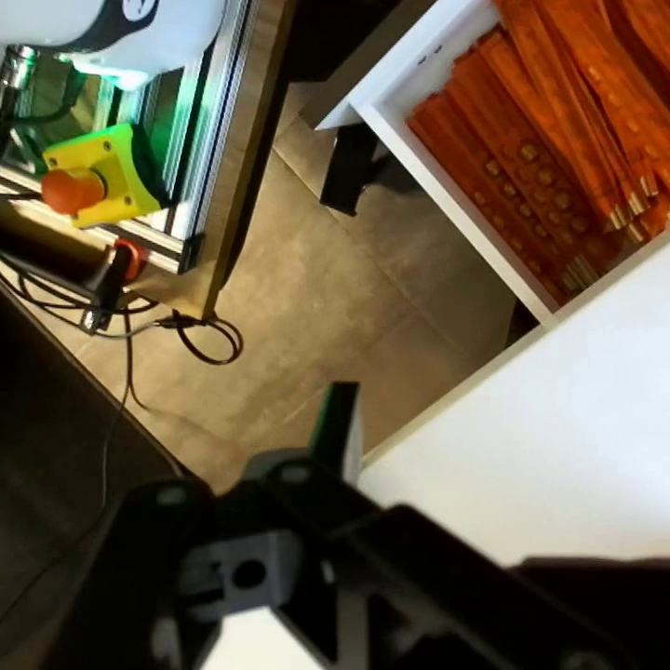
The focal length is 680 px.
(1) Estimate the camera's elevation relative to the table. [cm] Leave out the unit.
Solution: 50.8
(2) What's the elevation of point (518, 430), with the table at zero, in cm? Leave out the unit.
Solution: 0.0
